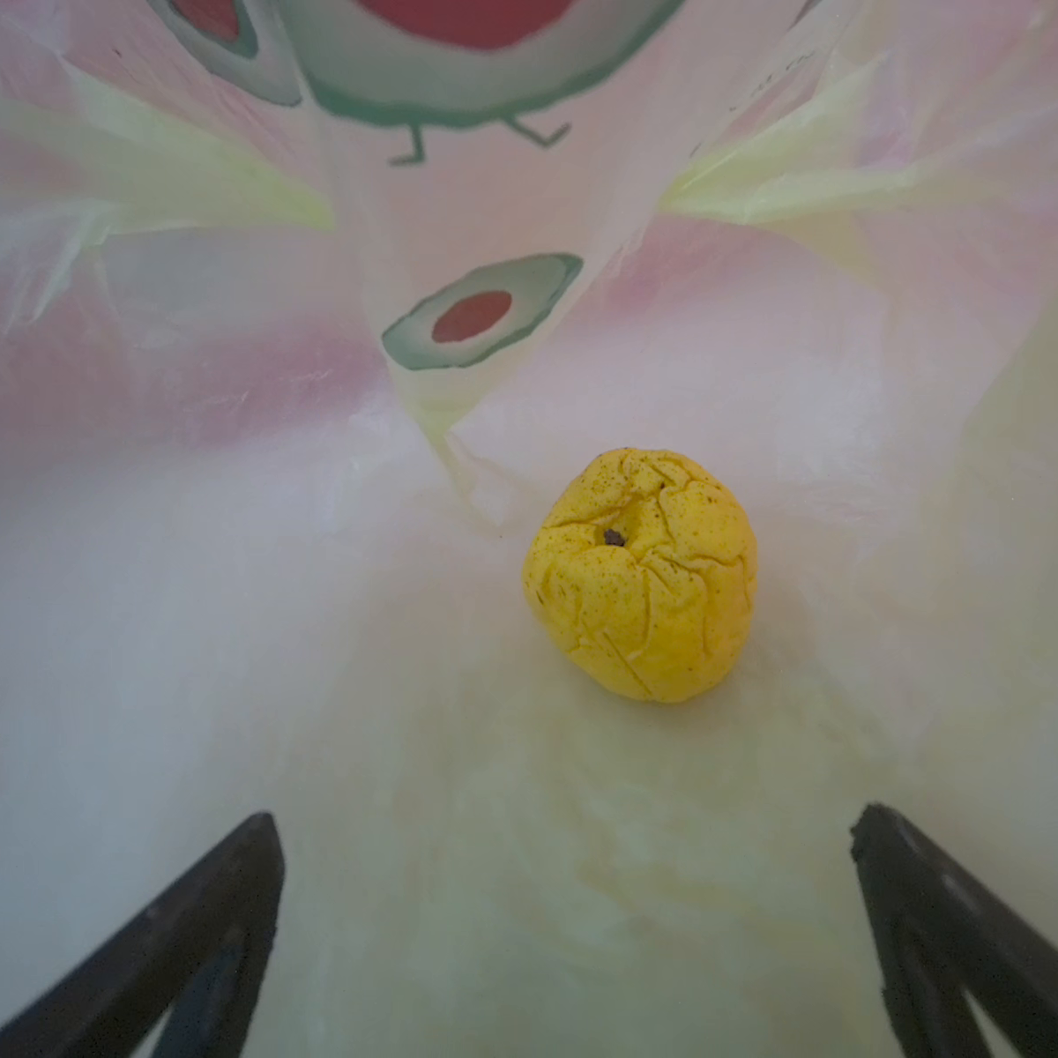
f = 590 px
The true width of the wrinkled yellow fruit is 70 millimetres.
